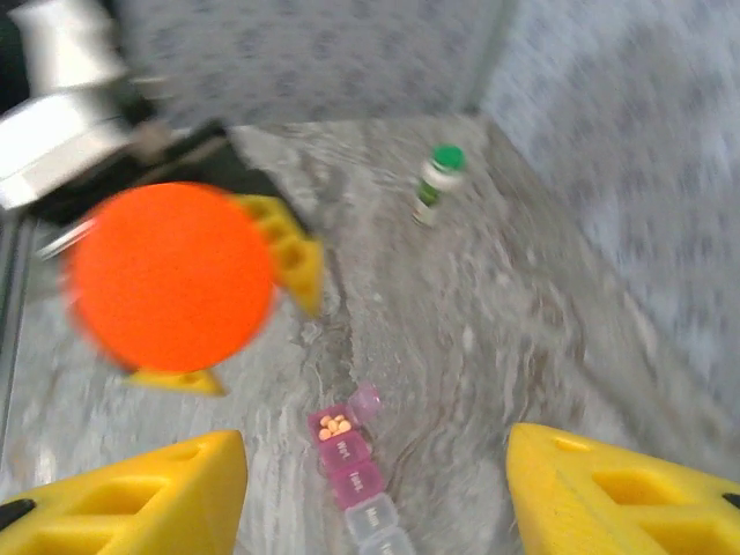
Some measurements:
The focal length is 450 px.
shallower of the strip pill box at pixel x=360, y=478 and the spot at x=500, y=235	The strip pill box at pixel x=360, y=478
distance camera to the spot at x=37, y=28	0.142 m
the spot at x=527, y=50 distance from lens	0.732 m
